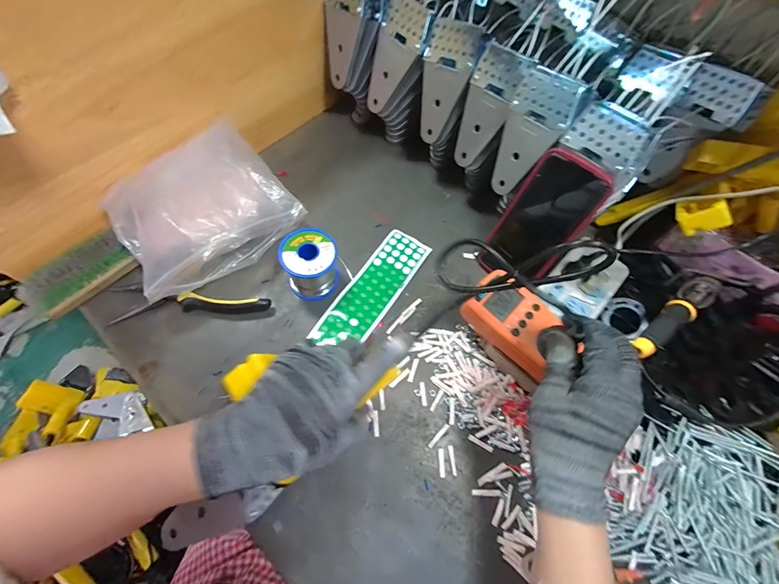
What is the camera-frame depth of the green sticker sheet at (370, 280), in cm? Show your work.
Opposite edges: (415, 238), (331, 343)
Physical size across the line of sight ≈ 17.6 cm
Size in the image = √((415 − 331)² + (343 − 238)²) = 134 px
Focal length ≈ 340 px
Depth = focal length × physical size ÷ size in the image = 340 × 17.6 ÷ 134 = 44.7 cm
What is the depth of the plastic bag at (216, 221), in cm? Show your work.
Opposite edges: (144, 296), (299, 200)
Physical size across the line of sight ≈ 22.8 cm
Size in the image = √((299 − 144)² + (296 − 200)²) = 182 px
Depth = focal length × physical size ÷ size in the image = 340 × 22.8 ÷ 182 = 42.6 cm
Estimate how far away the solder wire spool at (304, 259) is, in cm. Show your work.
Opposite edges: (308, 227), (308, 300)
Physical size across the line of sight ≈ 9.0 cm
Size in the image = 300 − 227 = 73 px
Depth = focal length × physical size ÷ size in the image = 340 × 9.0 ÷ 73 = 41.9 cm
